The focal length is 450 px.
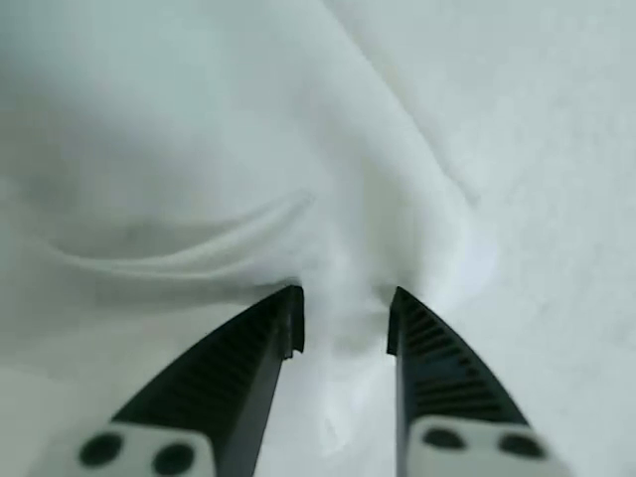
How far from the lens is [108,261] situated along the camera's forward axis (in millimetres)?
153

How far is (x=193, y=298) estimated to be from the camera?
156mm

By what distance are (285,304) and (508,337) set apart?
0.285 ft

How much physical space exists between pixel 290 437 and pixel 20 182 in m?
0.14

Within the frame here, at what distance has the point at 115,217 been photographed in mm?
145

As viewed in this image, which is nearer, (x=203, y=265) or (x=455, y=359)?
(x=455, y=359)

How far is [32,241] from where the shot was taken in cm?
15.1

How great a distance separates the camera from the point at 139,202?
0.14 metres

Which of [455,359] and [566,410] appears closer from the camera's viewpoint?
[455,359]

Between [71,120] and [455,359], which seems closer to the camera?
[455,359]

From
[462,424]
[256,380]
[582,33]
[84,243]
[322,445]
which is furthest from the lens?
[322,445]

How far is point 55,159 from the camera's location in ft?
0.46

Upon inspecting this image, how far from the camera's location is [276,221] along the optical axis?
0.14m

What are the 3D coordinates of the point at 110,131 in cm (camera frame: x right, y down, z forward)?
(-6.5, -3.2, 13.5)

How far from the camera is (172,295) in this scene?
15.5cm

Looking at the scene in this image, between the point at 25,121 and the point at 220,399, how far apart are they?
0.353ft

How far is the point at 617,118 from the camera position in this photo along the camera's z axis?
0.13 meters

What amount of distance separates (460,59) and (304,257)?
0.07 metres

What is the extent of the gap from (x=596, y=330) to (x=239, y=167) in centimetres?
13.7

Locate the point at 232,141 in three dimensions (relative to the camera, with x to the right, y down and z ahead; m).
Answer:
(-0.029, -0.029, 0.135)

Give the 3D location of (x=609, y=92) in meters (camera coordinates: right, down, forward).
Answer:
(0.079, -0.041, 0.126)

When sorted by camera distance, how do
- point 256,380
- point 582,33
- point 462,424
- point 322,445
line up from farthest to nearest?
1. point 322,445
2. point 582,33
3. point 256,380
4. point 462,424

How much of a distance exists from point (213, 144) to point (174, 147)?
0.01m
